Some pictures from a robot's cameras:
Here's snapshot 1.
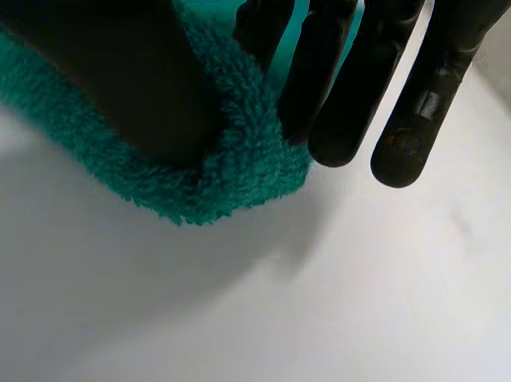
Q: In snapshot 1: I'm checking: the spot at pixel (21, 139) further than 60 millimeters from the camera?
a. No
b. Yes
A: b
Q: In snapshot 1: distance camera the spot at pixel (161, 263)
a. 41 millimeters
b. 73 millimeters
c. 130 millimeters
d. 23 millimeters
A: c
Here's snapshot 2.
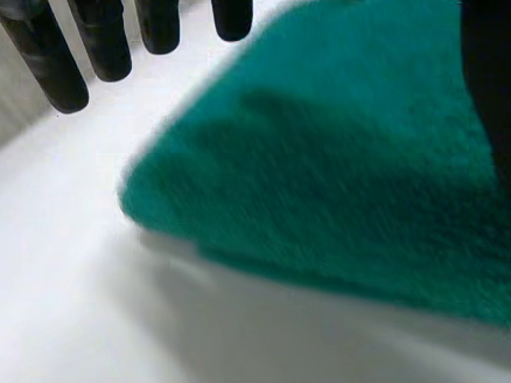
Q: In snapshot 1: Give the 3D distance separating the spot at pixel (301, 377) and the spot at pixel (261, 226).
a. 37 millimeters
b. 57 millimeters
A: b
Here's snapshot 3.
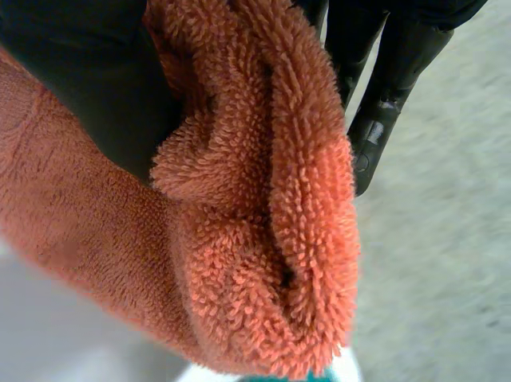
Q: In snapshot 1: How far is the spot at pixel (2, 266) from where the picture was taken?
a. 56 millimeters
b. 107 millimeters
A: b
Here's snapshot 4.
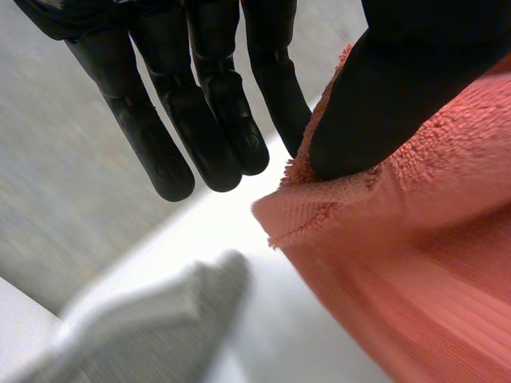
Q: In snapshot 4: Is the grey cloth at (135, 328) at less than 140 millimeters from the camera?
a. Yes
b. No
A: b
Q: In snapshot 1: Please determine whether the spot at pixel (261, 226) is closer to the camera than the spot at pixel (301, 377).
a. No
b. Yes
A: a
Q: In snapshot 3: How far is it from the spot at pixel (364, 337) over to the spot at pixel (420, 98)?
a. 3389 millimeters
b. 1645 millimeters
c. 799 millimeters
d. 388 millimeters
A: d
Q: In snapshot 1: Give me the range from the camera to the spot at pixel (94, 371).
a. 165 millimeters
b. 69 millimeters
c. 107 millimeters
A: c
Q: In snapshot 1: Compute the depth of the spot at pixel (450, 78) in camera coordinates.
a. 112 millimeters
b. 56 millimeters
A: a
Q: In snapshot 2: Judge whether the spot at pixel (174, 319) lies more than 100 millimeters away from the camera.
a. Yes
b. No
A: a
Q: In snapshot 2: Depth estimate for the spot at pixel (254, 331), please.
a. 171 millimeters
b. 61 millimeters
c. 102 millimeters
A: a
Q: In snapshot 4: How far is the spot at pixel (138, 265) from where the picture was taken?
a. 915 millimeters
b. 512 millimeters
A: b
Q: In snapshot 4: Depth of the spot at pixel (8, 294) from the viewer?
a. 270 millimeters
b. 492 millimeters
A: b
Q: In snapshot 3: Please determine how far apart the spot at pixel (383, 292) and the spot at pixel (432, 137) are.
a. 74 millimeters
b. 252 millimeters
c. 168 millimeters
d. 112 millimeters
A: b
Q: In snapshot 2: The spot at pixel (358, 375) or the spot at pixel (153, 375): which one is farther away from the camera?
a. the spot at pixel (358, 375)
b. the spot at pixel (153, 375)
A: b
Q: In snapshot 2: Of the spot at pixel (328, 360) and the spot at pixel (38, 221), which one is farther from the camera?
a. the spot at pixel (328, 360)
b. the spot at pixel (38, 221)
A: b
